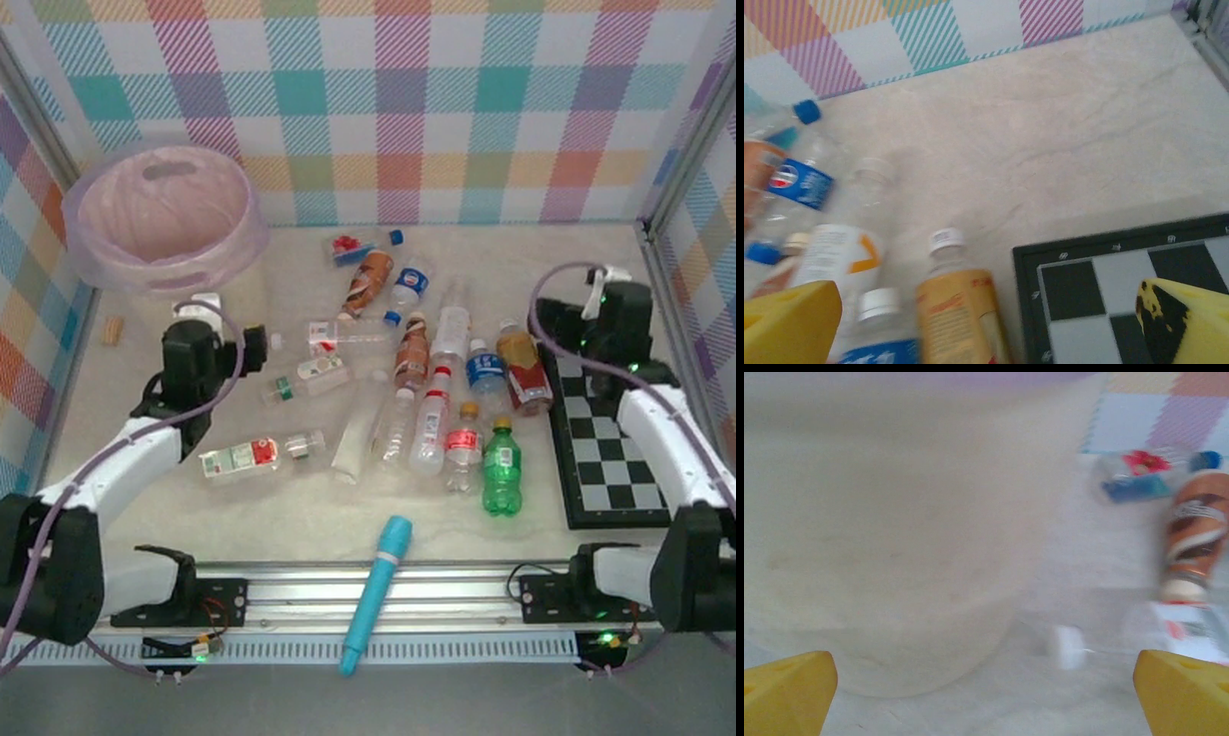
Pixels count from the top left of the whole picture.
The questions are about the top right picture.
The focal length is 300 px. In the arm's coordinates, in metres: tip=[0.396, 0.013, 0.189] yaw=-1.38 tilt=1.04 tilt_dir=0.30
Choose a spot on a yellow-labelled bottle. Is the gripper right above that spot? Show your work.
Yellow-labelled bottle: at (960, 303)
Where the gripper would land: (1025, 338)
Gap right in the picture ≈ -0.040 m
Gap up in the picture ≈ 0.021 m
Picture right, in the arm's axes = (cos(yaw), sin(yaw)) = (cos(-1.38), sin(-1.38)) = (0.190, -0.982)
Picture up, in the arm's axes = (-sin(yaw), cos(yaw)) = (0.982, 0.190)
Move = gap right · picture right + gap up · picture up = -0.040 · (0.190, -0.982) + 0.021 · (0.982, 0.190) = (0.013, 0.043) m
Target = tip + move = (0.396, 0.013) + (0.013, 0.043) = (0.409, 0.056) m
Distance to move = √(0.013² + 0.043²) = 0.045 m
Lined up (within 0.02 m)? 0.045 ≥ 0.02, so no
